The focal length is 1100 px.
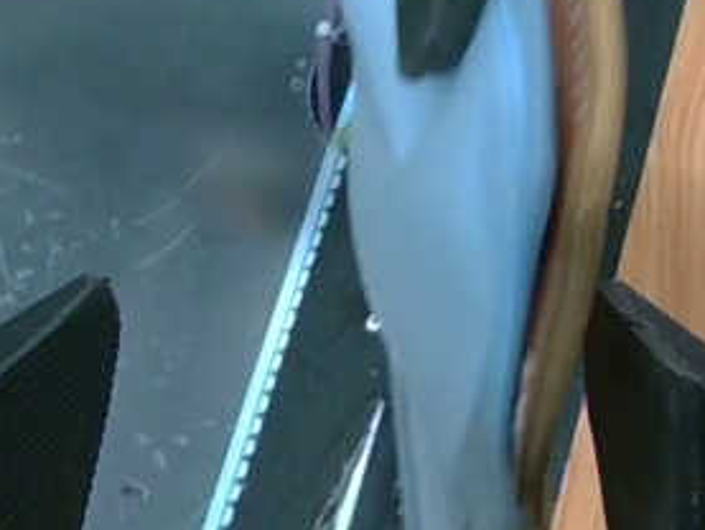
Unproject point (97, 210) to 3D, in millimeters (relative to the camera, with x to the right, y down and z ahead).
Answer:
(-137, -31, 597)

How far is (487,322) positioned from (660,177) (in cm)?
44.3

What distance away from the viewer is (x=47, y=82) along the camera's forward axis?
0.634 meters

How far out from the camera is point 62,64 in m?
0.635

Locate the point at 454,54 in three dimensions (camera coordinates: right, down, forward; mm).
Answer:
(11, -23, 118)

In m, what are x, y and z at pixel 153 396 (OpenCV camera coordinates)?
(-0.098, 0.064, 0.555)

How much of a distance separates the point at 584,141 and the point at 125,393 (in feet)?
1.575

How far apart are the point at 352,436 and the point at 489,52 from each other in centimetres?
42.5

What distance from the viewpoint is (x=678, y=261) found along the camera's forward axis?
516mm

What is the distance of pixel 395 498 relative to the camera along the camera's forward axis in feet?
1.690

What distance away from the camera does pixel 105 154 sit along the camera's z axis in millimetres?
608

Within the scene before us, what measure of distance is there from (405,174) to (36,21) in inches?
22.54

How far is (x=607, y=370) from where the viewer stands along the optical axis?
13.1 cm

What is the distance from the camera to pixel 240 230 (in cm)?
57.4

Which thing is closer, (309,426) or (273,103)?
(309,426)

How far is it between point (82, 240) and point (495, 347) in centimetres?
50.5

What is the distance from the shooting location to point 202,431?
0.544m

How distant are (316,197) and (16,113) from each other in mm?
193

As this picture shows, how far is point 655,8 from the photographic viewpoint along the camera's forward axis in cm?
56.6
